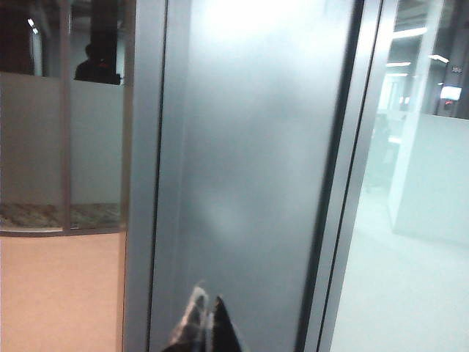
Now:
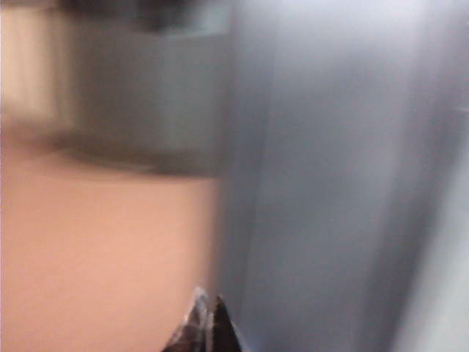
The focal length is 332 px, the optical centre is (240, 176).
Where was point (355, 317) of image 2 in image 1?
out of view
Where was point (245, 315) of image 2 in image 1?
out of view
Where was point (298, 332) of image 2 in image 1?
out of view
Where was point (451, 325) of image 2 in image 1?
out of view
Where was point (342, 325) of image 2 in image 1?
out of view
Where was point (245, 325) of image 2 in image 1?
out of view
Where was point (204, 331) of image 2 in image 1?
on the gripper
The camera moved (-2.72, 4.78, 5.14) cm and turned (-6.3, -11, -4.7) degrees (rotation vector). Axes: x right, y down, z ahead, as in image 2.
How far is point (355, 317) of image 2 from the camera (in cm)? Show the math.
In image 1: out of view, so can't triangulate
Depth by eye ~ 45.3 cm
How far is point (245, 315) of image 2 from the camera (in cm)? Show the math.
In image 1: out of view, so can't triangulate
Depth by eye ~ 40.7 cm
